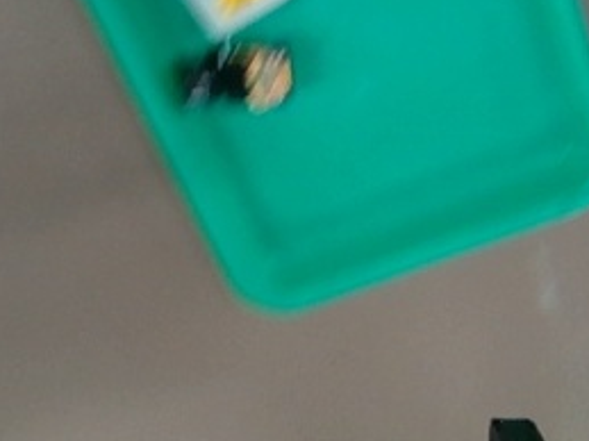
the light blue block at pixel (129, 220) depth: Not in frame.
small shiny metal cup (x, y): No small shiny metal cup in this image.
